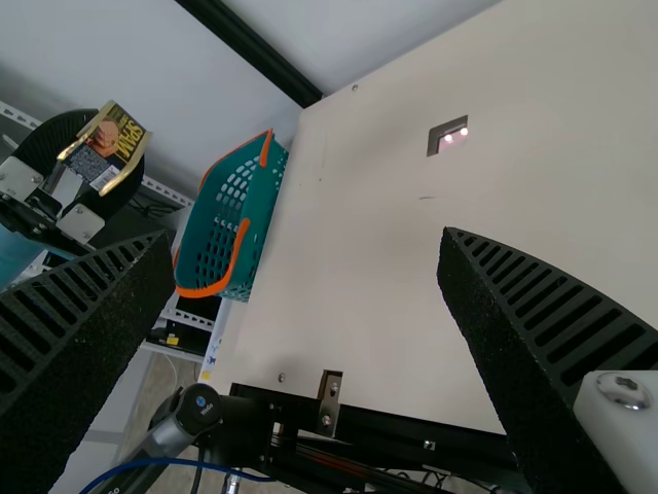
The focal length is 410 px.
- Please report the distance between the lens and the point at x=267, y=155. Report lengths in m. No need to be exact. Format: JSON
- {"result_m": 0.84}
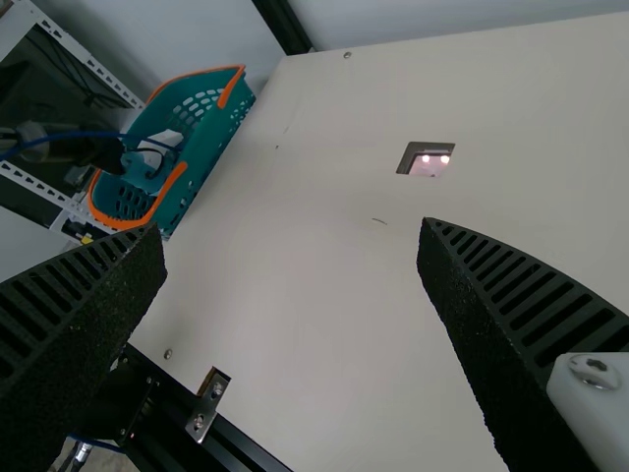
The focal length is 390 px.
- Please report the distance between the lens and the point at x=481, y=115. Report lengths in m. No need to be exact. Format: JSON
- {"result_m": 0.47}
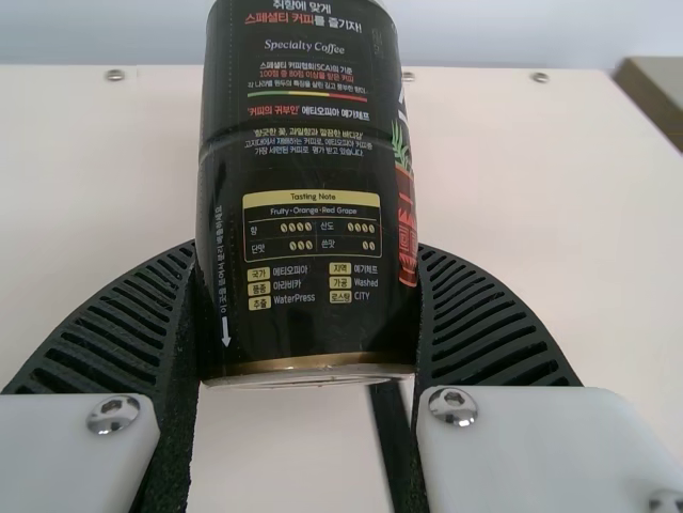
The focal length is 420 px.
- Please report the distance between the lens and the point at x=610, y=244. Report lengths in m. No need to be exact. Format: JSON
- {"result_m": 0.30}
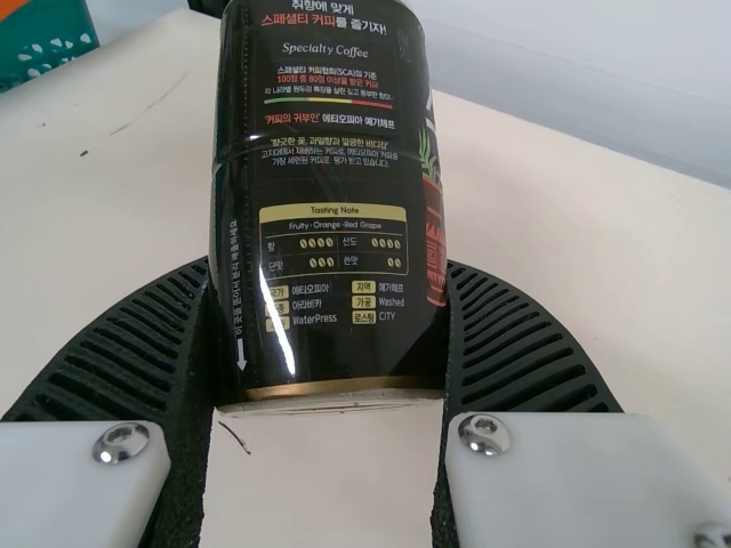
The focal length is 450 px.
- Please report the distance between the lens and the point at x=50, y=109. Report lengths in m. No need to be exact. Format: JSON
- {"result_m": 0.37}
